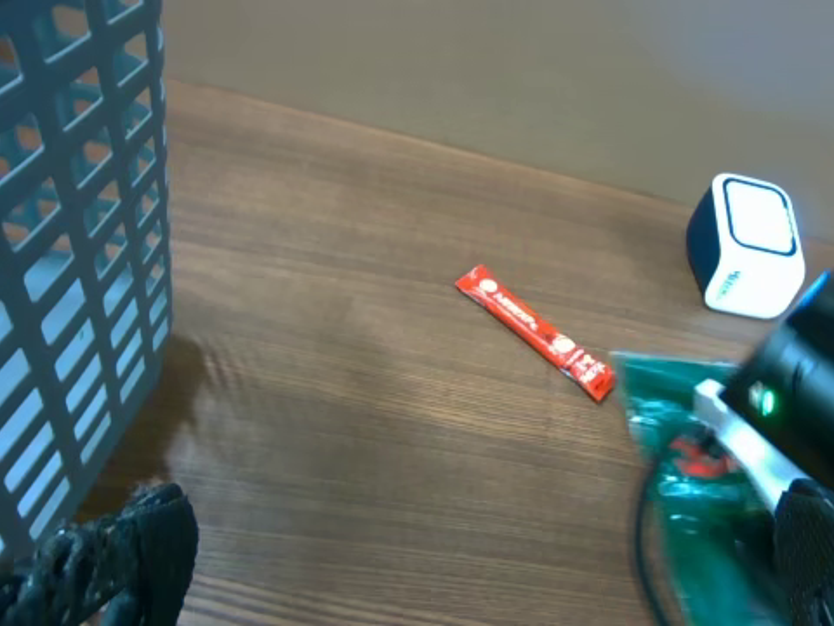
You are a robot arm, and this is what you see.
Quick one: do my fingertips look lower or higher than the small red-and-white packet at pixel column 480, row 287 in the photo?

Lower.

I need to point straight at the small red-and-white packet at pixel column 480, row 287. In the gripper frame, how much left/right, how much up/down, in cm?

0.7 centimeters to the left, 11.8 centimeters down.

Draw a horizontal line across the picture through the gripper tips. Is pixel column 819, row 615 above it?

No.

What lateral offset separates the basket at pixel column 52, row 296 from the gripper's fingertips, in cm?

15.4 centimeters to the left.

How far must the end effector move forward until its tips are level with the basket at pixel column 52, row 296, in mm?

109 millimeters.

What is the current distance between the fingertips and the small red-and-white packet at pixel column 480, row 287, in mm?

387 millimeters.

